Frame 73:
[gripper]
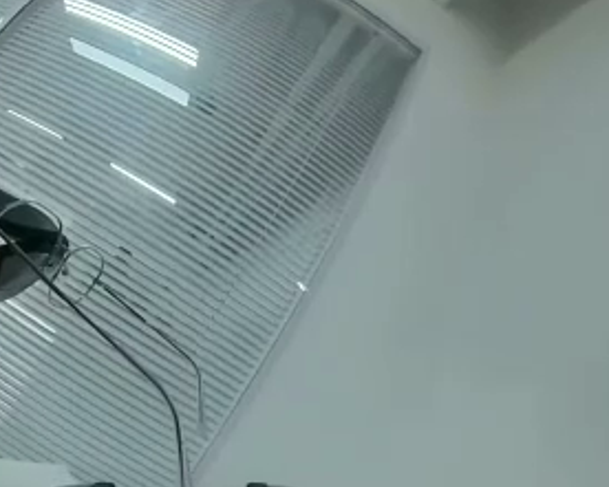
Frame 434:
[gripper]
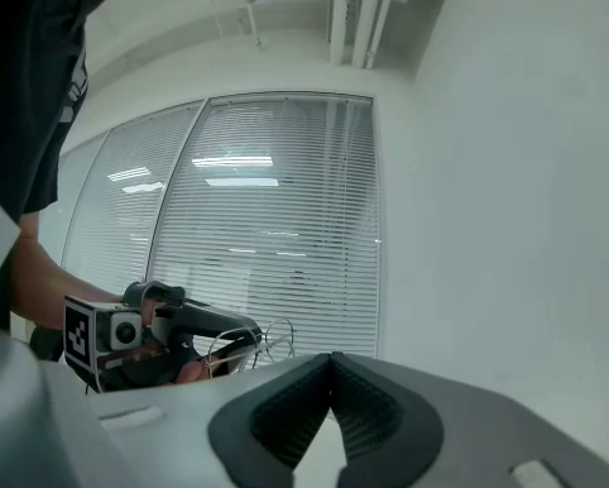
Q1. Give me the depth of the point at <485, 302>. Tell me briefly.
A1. Seen from the camera, the point at <485, 302> lies at a depth of 16.1 inches.

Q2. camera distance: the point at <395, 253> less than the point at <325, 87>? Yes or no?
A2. yes

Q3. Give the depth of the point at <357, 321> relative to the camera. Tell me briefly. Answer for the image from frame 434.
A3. The distance from the camera to the point at <357, 321> is 26.3 inches.

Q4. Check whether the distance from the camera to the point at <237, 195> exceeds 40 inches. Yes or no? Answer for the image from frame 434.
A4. no

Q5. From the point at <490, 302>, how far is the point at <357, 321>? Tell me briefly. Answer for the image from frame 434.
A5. The distance separating the point at <490, 302> and the point at <357, 321> is roughly 18.3 inches.

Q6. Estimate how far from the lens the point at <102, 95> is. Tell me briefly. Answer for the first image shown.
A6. Seen from the camera, the point at <102, 95> lies at a depth of 28.4 inches.

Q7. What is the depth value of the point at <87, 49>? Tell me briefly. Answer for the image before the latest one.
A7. The point at <87, 49> has a depth from the camera of 28.9 inches.

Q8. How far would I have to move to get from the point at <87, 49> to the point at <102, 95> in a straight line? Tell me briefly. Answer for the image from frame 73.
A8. As the crow flies, the point at <87, 49> to the point at <102, 95> is 6.7 inches.

